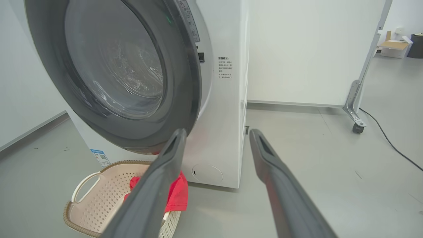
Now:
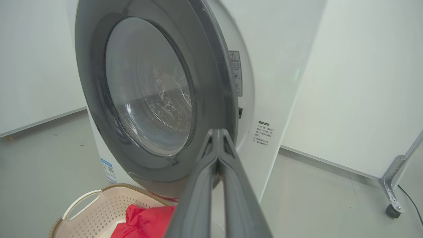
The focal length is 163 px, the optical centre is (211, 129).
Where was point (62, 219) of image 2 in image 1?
[72, 202]
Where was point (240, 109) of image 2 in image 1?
[201, 53]
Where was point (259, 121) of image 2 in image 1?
[218, 58]
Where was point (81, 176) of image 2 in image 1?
[76, 174]
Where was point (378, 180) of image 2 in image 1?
[343, 107]
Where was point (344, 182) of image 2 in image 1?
[315, 118]
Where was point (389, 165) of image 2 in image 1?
[348, 91]
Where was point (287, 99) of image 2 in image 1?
[234, 30]
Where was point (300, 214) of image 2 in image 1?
[282, 150]
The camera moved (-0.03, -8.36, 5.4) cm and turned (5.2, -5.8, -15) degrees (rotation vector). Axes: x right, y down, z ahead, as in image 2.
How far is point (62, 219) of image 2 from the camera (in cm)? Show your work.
In image 1: (72, 202)
Lens distortion: too large to triangulate
Depth by eye ~ 36.1 cm
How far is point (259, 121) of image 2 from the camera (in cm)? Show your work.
In image 1: (218, 58)
Lens distortion: small
With the camera's turn undone = (218, 58) rotated by (-5.2, 5.8, 15) degrees = (250, 80)
Parallax in y = 80 - 121 = -41 px
Pixels from centre = 80 - 129 = -49 px
Depth = (focal length * move down - pixels from centre * move ahead) / parallax = (163 * (-8.36) - (-49) * 5.4) / (-41) = (-1362.68 - (-264.6)) / (-41) = -1098.08 / (-41) = 26.8 cm
